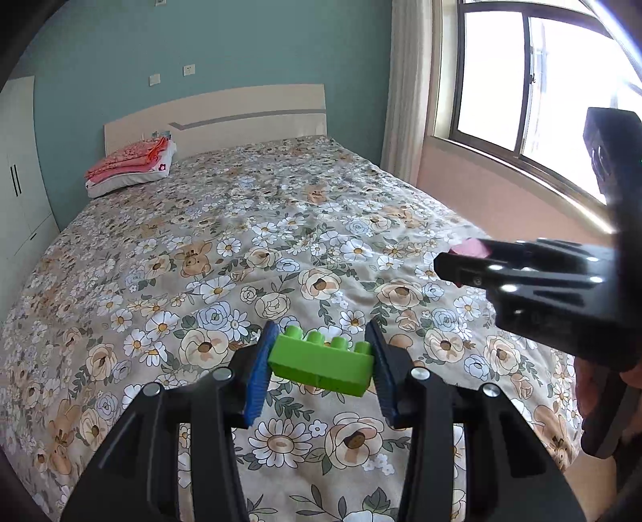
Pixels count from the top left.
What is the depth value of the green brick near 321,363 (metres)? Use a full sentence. The green brick near 321,363 sits 0.096 metres from the camera.
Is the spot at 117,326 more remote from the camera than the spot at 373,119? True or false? false
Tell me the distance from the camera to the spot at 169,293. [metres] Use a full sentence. The z-distance from the camera to the spot at 169,293 is 0.450 metres.
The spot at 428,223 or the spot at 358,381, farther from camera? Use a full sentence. In this photo, of the spot at 428,223 and the spot at 358,381, the more distant one is the spot at 428,223.
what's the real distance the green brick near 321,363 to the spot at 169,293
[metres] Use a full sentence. The green brick near 321,363 and the spot at 169,293 are 0.484 metres apart.
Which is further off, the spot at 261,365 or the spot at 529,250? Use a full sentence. Of the spot at 261,365 and the spot at 529,250, the more distant from the viewpoint is the spot at 529,250.
